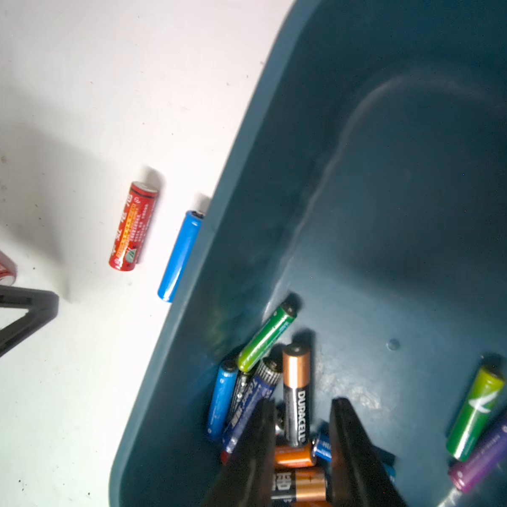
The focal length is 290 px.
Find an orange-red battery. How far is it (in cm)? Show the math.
Pixel: (141, 197)
Edge pixels: (120, 270), (145, 184)
Apparent size = √((145 − 120)² + (270 − 184)²) = 90 px
True size ≈ 5.0 cm
Distance from the camera = focal length × true size / apparent size = 290 × 5.0 / 90 = 16.1 cm
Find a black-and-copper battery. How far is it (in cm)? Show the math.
Pixel: (296, 351)
Edge pixels: (296, 343), (297, 446)
Apparent size = √((297 − 296)² + (446 − 343)²) = 103 px
True size ≈ 5.1 cm
Distance from the camera = focal length × true size / apparent size = 290 × 5.1 / 103 = 14.4 cm
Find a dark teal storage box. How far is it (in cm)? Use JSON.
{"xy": [460, 187], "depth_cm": 12.3}
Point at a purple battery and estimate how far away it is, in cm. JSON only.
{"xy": [496, 444], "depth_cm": 13.1}
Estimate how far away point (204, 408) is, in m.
0.16
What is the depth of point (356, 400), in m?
0.15
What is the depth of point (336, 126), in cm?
12.7
